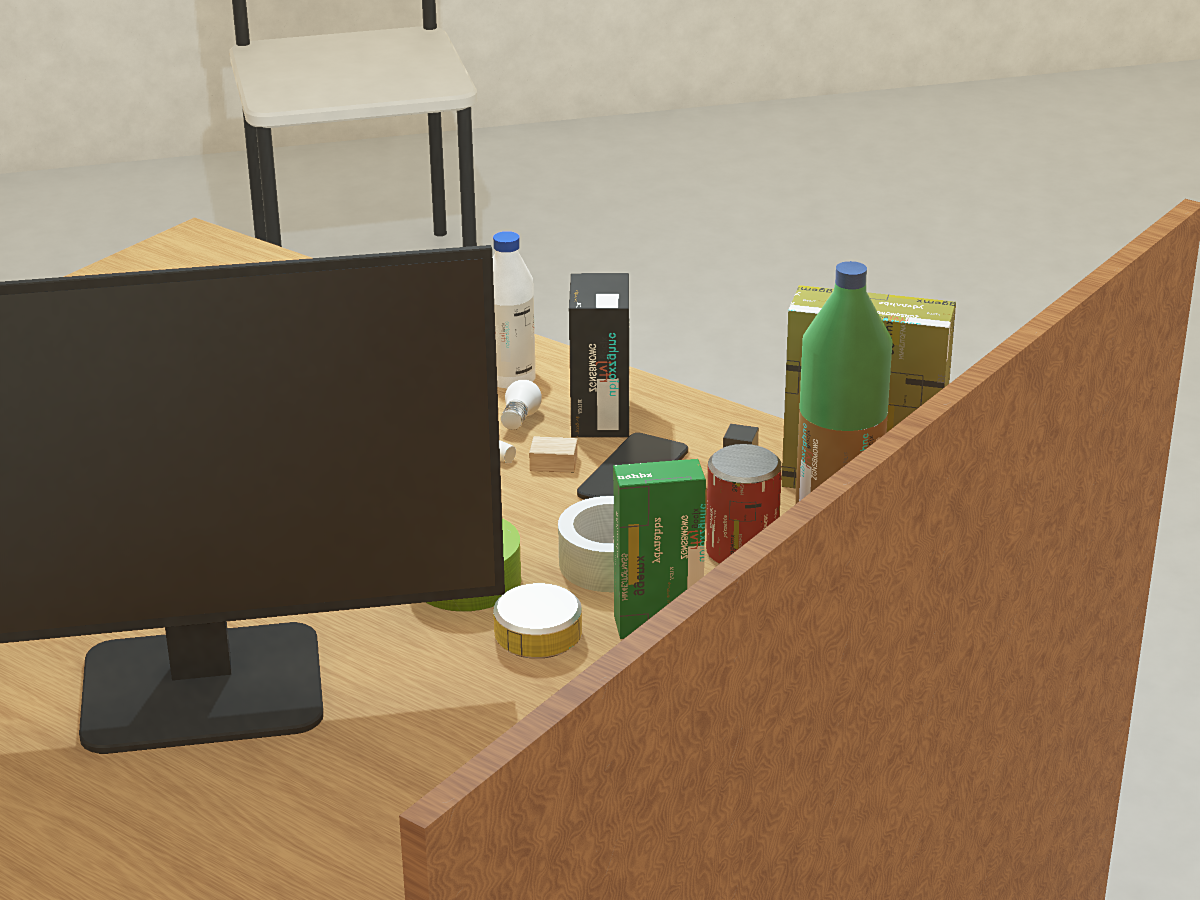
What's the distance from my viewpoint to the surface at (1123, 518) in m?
2.12 metres
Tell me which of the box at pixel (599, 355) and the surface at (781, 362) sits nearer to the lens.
The box at pixel (599, 355)
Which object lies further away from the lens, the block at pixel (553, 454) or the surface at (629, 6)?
The surface at (629, 6)
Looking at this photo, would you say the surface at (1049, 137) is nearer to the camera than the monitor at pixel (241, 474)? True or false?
False
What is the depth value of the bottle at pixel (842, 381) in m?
2.09 metres
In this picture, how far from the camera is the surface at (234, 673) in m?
2.02 metres
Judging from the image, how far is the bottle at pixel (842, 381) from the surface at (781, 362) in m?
2.02 metres
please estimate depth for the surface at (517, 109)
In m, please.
5.15 metres
